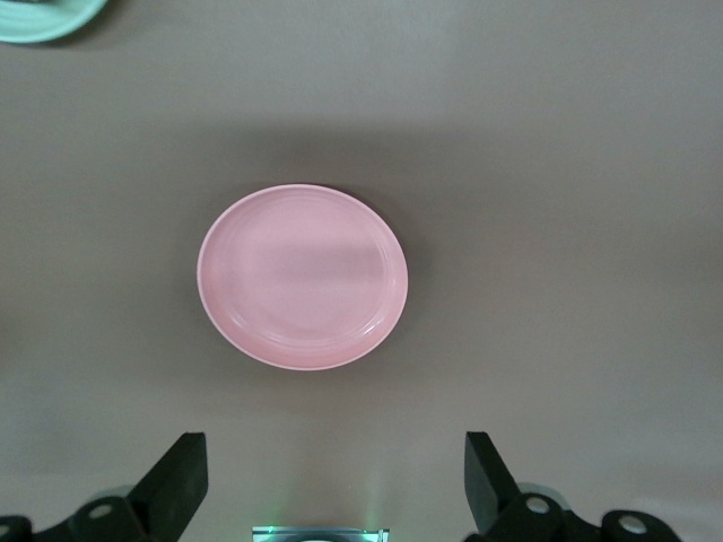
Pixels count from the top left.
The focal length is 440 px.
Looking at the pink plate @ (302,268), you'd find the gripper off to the right in this shot.
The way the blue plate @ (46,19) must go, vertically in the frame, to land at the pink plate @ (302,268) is down.
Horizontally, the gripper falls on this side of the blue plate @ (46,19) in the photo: right
